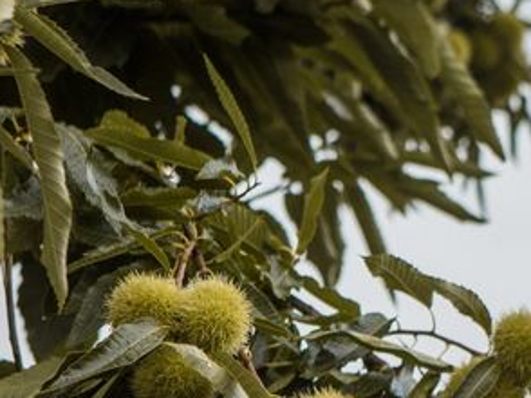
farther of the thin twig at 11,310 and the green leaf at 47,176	the thin twig
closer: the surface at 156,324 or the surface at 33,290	the surface at 156,324
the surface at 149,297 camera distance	120 centimetres
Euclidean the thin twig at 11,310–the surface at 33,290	26 centimetres
